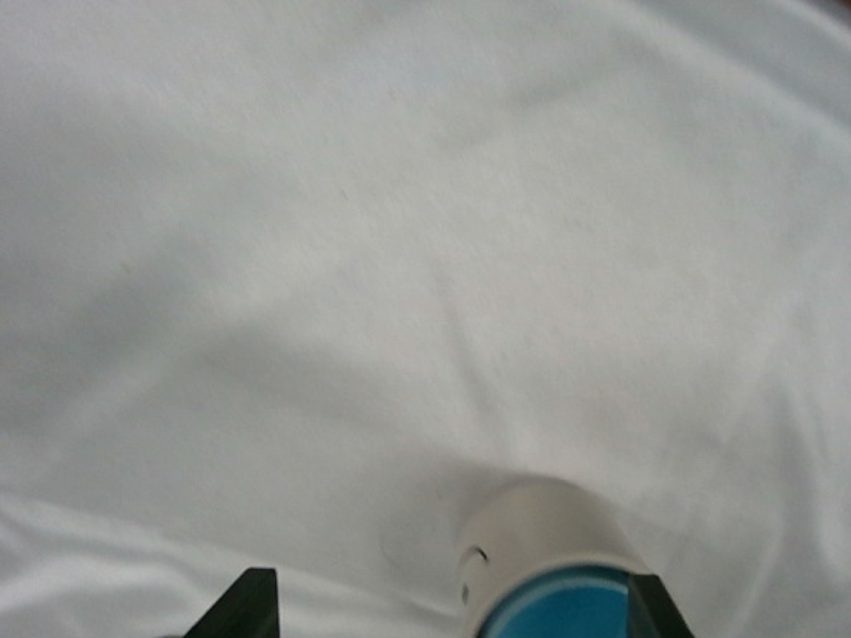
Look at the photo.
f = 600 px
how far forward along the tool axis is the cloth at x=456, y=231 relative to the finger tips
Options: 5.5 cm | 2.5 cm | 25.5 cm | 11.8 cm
11.8 cm

